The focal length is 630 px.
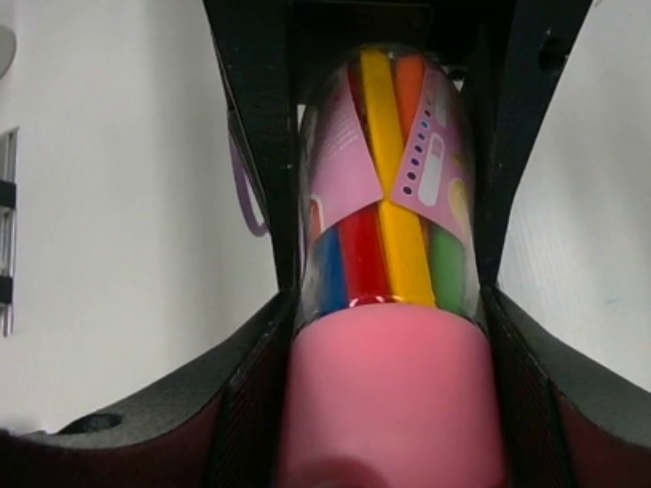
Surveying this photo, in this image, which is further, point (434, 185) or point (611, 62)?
point (611, 62)

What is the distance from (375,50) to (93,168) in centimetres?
57.4

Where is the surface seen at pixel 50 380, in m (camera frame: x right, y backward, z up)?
(-0.264, -0.647, -0.131)

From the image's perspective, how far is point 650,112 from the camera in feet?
1.30

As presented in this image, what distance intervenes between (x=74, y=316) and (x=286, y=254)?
53.8 cm

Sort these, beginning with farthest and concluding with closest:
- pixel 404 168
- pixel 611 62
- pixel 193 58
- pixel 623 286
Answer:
1. pixel 193 58
2. pixel 611 62
3. pixel 623 286
4. pixel 404 168

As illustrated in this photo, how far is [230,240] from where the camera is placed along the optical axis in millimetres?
563

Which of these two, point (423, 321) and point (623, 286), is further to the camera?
point (623, 286)

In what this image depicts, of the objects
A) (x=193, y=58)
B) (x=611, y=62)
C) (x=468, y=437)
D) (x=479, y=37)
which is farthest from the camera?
(x=193, y=58)

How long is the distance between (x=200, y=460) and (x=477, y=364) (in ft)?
0.20

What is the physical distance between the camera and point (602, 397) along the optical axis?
0.07 meters

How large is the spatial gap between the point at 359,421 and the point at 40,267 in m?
0.66

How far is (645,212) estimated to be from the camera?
1.274ft

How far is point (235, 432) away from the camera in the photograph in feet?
0.27

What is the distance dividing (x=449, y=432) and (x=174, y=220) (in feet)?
1.73

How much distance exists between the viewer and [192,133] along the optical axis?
0.61 m

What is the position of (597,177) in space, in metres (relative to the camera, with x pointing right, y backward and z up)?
(0.185, -0.408, 0.045)

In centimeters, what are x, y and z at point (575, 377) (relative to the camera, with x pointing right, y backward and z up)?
(3.4, -8.4, -1.8)

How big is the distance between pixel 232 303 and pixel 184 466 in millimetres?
489

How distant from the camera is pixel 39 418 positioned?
0.64m

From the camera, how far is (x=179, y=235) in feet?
1.96

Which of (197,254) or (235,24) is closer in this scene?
(235,24)

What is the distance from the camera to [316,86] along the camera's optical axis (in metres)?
0.17
